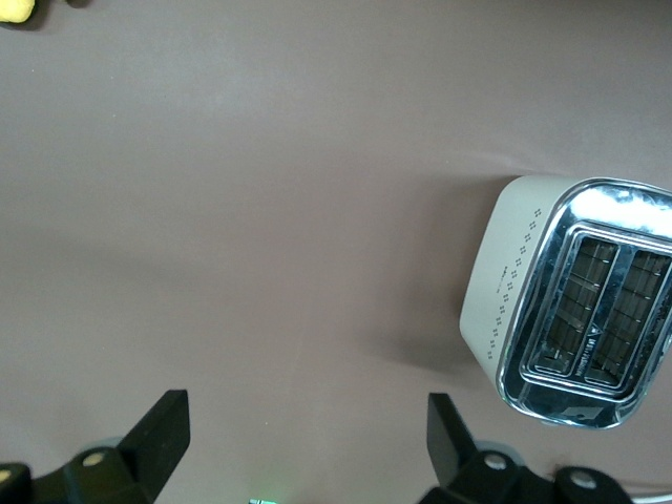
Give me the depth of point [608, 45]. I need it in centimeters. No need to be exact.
50 centimeters.
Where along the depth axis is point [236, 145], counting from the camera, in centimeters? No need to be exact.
54 centimeters.
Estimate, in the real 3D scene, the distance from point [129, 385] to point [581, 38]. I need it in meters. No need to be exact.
0.79 meters.
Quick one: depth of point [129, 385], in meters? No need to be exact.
0.62 meters.
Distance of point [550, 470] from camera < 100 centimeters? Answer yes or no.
Yes.
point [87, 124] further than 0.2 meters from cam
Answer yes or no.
Yes.
